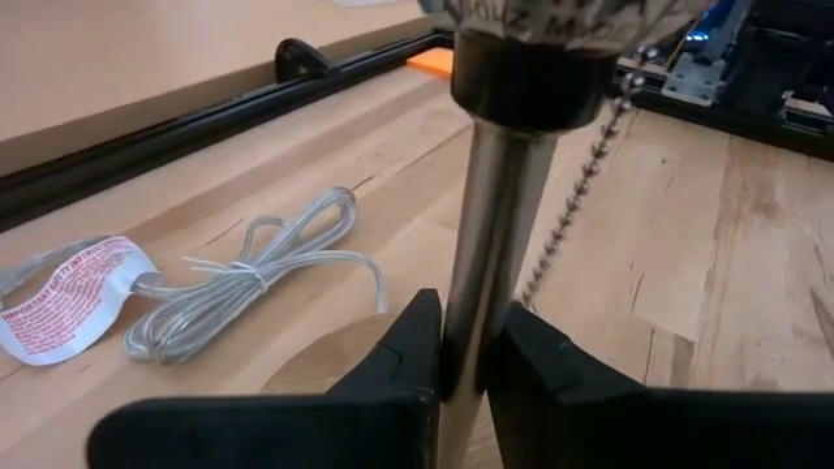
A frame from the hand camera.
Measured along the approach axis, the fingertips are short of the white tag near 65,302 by 8 centimetres.
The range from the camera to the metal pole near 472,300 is 7 centimetres.
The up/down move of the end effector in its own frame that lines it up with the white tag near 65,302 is 4 centimetres down.
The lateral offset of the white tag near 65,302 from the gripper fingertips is 18 centimetres to the left.
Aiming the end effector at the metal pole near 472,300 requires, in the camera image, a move up.
